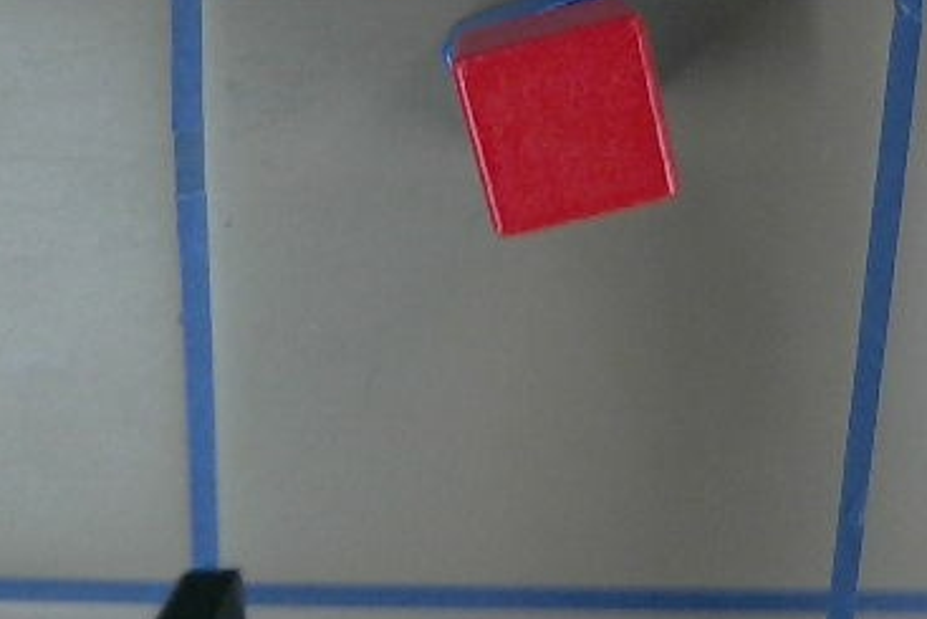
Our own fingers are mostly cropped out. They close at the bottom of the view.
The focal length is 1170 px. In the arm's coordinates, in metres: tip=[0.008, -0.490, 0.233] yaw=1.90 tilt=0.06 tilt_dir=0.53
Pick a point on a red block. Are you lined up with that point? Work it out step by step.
Red block: pixel (556, 84)
Where the gripper would land: (534, 212)
Offset right in the picture ≈ 0.004 m
Offset up in the picture ≈ 0.052 m
Picture right, in the arm's axes = (cos(yaw), sin(yaw)) = (cos(1.90), sin(1.90)) = (-0.323, 0.946)
Picture up, in the arm's axes = (-sin(yaw), cos(yaw)) = (-0.946, -0.323)
Move = offset right * picture right + offset up * picture up = 0.004 * (-0.323, 0.946) + 0.052 * (-0.946, -0.323) = (-0.050, -0.013) m
Goal = tip + move = (0.008, -0.490) + (-0.050, -0.013) = (-0.042, -0.503) m
Length of the move = sqrt((-0.050)^2 + (-0.013)^2) = 0.052 m
Lined up (within 0.02 m)? 0.052 >= 0.02, so no
